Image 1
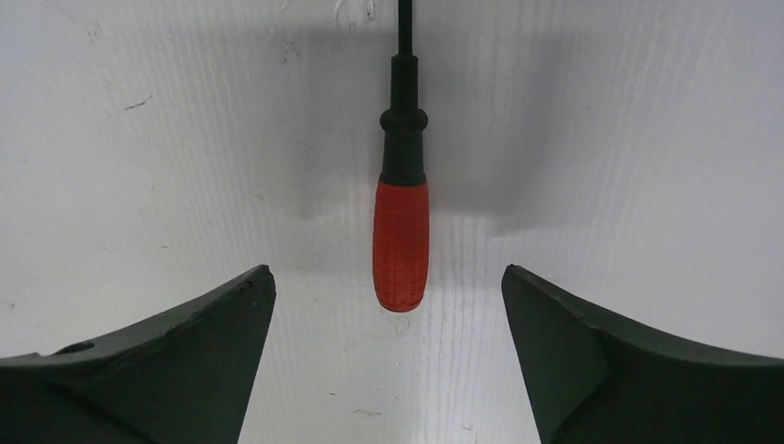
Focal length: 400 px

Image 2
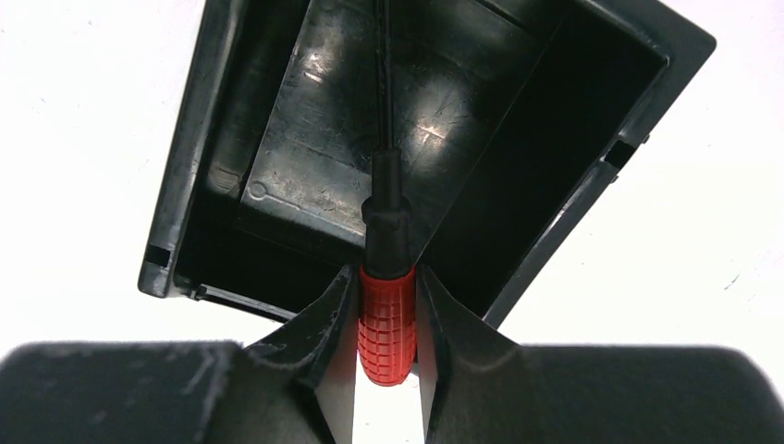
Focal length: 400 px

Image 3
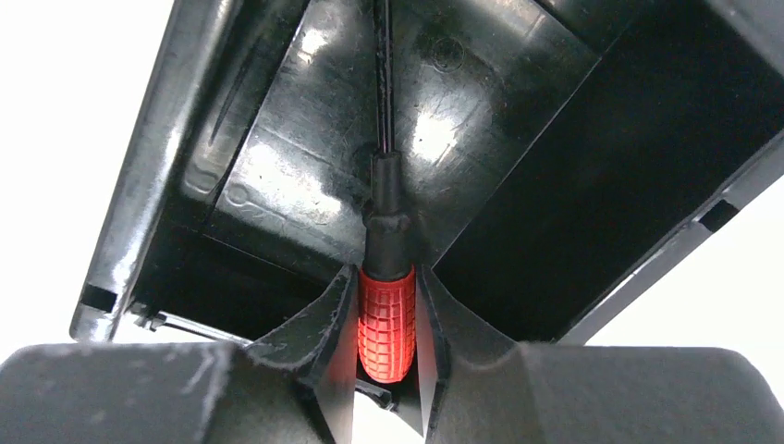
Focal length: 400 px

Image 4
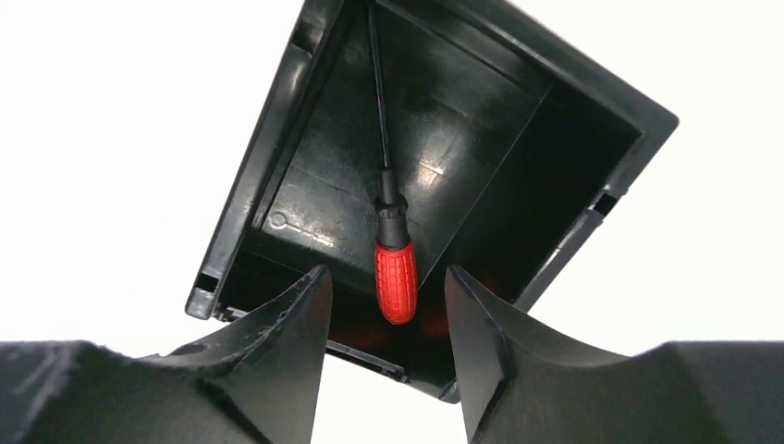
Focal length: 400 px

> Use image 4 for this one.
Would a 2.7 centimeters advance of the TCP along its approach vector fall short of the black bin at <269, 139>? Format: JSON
{"value": false}
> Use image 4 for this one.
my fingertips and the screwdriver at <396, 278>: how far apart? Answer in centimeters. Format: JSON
{"value_cm": 5.8}
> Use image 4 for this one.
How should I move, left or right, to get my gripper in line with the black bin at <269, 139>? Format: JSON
{"value": "left"}
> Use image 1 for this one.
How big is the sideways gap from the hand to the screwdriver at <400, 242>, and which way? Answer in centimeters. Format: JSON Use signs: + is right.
{"right_cm": 0.4}
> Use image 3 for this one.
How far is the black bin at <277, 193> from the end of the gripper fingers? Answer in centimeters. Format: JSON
{"value_cm": 5.7}
